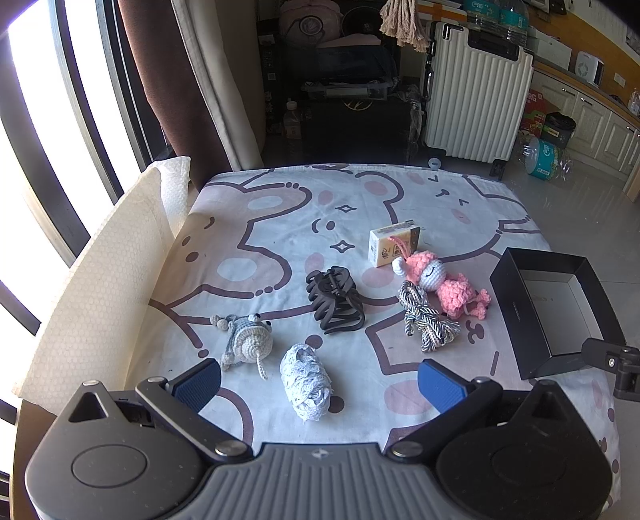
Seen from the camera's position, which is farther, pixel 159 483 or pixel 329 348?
pixel 329 348

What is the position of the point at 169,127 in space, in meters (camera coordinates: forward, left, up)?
(0.458, 0.288, 0.320)

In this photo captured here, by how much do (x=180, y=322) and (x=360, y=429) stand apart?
0.935ft

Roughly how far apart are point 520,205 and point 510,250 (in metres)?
0.30

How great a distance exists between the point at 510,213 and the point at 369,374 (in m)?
0.49

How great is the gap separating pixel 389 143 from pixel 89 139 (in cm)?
82.8

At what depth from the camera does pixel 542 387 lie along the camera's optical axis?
7.6cm

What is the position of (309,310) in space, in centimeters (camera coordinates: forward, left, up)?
(39.8, 1.2, -2.3)

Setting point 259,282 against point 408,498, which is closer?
point 408,498

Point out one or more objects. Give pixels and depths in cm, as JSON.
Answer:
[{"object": "pink crochet doll", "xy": [448, 284], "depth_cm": 37.4}, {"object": "small yellow box", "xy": [394, 242], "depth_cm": 41.0}, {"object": "grey crochet toy", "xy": [248, 340], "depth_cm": 32.0}, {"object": "bubble wrap sheet", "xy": [100, 280], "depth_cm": 30.3}, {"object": "cartoon-print cloth", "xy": [280, 224], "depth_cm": 50.7}, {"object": "pale crochet roll", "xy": [306, 382], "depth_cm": 29.7}]

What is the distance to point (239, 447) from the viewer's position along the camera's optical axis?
6.1cm

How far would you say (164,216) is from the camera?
1.504 ft

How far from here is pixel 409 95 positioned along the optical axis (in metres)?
0.82

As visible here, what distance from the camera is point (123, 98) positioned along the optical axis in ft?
1.33

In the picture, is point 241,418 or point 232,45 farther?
point 232,45

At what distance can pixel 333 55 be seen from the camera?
0.73 m

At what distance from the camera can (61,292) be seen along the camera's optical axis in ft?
0.83

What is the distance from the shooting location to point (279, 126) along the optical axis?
0.96 meters
